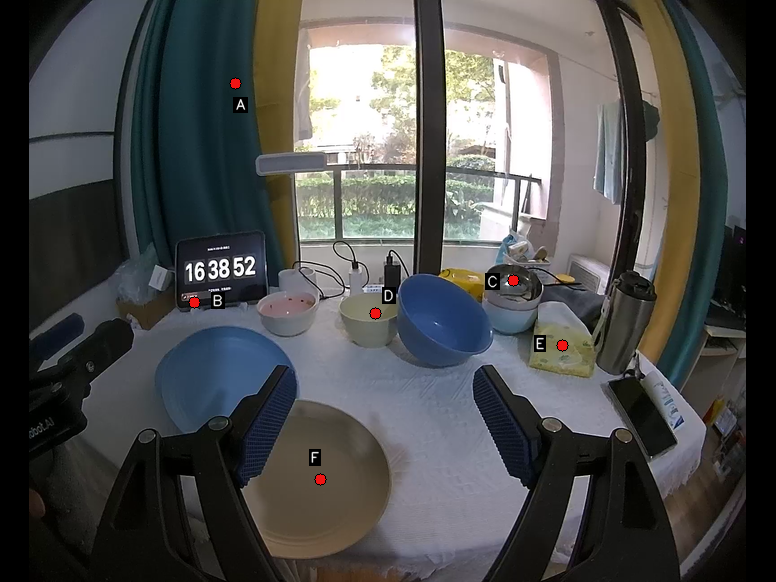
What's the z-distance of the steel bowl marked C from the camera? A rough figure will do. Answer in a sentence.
Relative to the camera, the steel bowl marked C sits at a depth of 21 inches.
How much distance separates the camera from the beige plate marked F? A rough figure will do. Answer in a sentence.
The camera is separated from the beige plate marked F by 10 inches.
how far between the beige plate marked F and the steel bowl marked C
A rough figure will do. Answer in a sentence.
The vector from the beige plate marked F to the steel bowl marked C has a length of 19 inches.
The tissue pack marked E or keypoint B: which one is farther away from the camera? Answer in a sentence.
From the camera's viewpoint, the farther of the tissue pack marked E and keypoint B is keypoint B.
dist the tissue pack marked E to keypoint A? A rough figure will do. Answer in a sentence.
distance from the tissue pack marked E to keypoint A is roughly 34 inches
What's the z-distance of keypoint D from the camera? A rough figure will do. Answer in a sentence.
The camera is separated from keypoint D by 22 inches.
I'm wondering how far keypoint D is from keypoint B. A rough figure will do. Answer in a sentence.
Keypoint B and keypoint D are 18 inches apart.
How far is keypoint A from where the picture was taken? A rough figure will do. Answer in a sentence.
The estimated depth of keypoint A from the camera is 17 inches.
